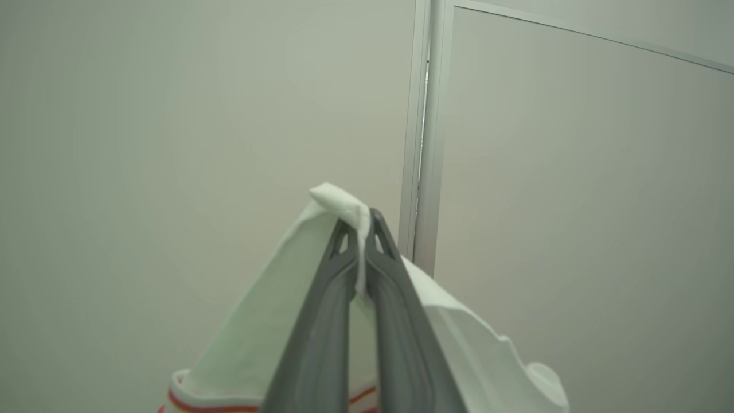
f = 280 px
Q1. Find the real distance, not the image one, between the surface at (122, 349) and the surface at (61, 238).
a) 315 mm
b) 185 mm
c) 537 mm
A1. b

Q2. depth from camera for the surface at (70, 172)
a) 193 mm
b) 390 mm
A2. b

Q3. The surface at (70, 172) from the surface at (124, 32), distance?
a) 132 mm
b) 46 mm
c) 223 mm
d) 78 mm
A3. c

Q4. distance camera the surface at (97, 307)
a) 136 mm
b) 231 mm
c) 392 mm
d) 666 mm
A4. c

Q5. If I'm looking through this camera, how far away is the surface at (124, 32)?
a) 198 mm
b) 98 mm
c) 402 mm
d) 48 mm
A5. c

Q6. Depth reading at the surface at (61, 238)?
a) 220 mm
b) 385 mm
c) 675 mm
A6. b

